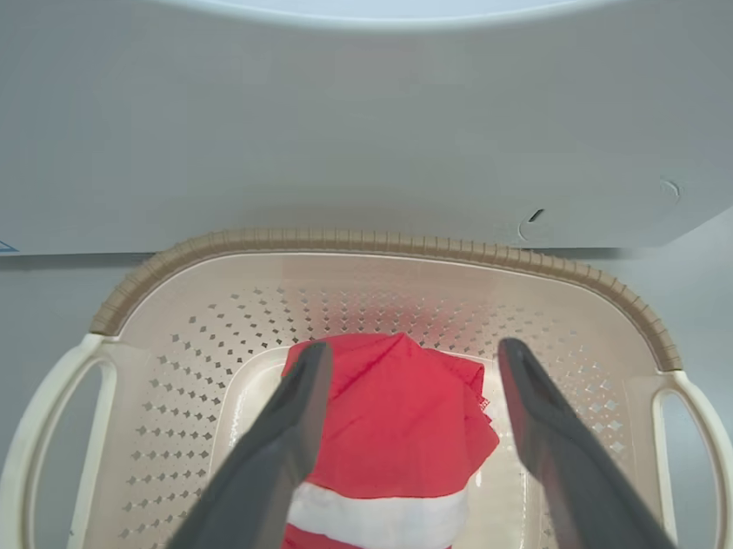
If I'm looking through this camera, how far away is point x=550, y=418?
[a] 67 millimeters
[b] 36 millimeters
a
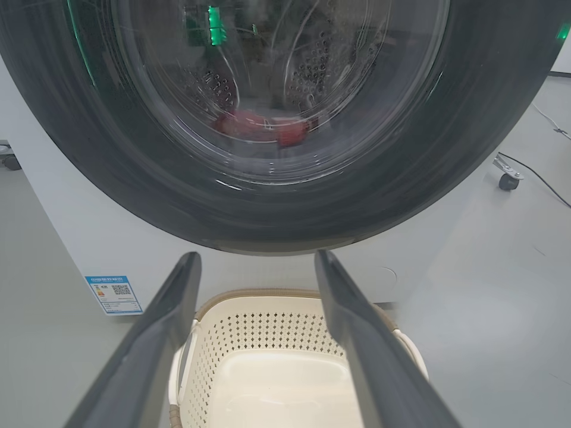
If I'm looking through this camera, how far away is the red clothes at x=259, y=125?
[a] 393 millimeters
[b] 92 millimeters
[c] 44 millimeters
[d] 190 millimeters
a
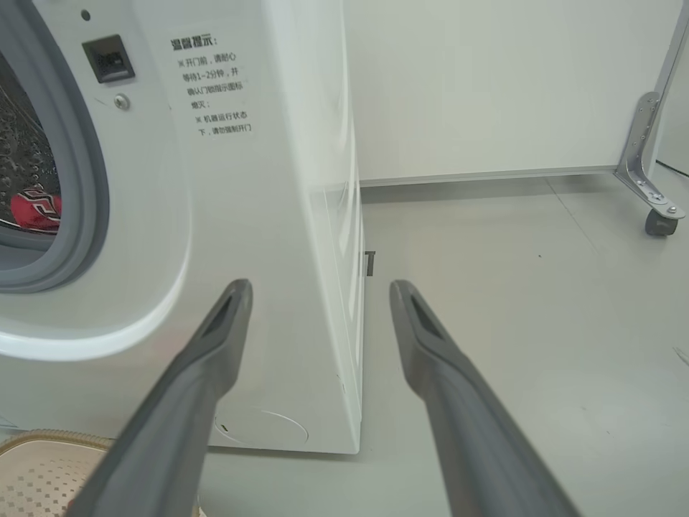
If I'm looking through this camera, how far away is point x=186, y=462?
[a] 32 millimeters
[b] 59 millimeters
b
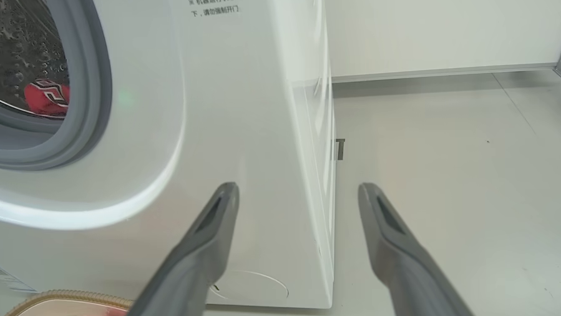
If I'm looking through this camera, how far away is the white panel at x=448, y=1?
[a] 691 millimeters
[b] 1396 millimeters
a
